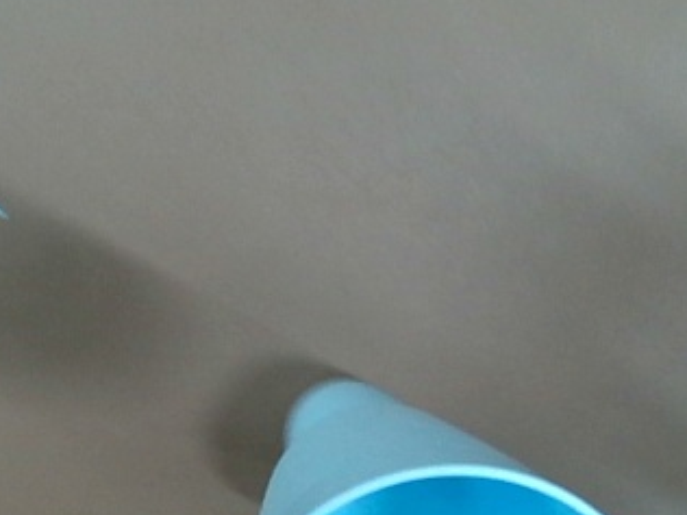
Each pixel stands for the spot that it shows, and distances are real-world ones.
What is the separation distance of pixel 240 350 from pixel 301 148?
0.098 m

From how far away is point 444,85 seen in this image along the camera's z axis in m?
0.400

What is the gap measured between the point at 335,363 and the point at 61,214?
0.146 metres

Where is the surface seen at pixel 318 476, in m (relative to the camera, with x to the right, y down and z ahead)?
(-0.005, 0.041, 0.152)

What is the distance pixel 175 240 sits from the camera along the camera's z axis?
0.384 metres

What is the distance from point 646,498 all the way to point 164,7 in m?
0.350

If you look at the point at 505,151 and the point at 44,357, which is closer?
the point at 44,357

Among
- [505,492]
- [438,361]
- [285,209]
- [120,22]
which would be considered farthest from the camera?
[438,361]

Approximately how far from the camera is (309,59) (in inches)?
15.18

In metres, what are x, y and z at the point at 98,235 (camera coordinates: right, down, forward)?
(-0.111, -0.009, 0.377)

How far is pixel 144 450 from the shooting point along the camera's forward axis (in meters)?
0.395

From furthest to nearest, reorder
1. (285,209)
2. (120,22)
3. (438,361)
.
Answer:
(438,361) > (285,209) > (120,22)

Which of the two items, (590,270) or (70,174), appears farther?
(590,270)

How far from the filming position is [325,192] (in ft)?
1.297

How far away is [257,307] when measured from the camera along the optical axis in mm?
397

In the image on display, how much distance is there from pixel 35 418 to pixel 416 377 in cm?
18.4

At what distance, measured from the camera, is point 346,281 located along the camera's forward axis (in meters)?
0.404

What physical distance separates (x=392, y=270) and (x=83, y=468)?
176mm

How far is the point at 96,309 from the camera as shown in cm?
38.2

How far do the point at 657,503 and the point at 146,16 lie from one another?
0.360 metres

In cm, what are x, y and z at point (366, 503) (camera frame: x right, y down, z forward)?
(0.6, 6.9, 23.2)

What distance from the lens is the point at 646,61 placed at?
0.418 m

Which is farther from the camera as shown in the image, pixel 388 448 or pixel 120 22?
pixel 120 22
